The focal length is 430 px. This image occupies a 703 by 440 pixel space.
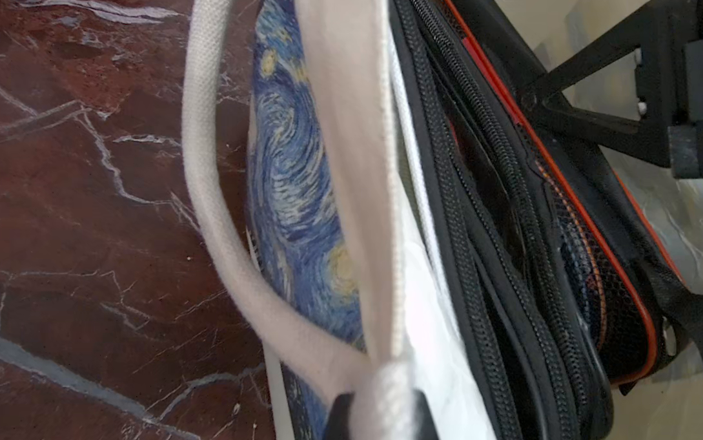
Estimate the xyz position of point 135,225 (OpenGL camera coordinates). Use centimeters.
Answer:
(-12.5, -0.2, -26.4)

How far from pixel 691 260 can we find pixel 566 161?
0.263 feet

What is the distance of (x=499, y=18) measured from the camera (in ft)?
0.771

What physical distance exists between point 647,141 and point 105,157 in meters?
0.292

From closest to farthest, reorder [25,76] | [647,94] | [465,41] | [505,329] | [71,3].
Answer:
[505,329]
[647,94]
[465,41]
[25,76]
[71,3]

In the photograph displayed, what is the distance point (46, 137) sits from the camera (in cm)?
26.2

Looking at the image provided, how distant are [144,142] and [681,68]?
294 millimetres

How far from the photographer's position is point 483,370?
0.434ft

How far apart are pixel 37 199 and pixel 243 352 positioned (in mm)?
137

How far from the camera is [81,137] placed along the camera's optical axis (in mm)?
272

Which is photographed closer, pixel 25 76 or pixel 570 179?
pixel 570 179

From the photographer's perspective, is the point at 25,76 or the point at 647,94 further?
the point at 25,76

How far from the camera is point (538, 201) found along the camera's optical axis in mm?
179

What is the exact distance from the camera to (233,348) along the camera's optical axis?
26.1 centimetres

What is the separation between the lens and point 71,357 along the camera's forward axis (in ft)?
0.744

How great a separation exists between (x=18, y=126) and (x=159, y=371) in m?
0.156

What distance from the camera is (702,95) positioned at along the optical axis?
0.148 m

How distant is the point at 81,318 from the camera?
23.5 centimetres

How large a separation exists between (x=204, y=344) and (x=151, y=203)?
8.6 cm

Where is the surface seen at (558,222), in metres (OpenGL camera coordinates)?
(0.091, -0.001, -0.184)

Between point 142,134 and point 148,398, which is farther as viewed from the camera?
point 142,134

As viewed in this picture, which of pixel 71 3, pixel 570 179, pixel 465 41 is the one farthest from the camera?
pixel 71 3

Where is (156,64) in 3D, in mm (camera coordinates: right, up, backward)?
(-142, 108, -317)
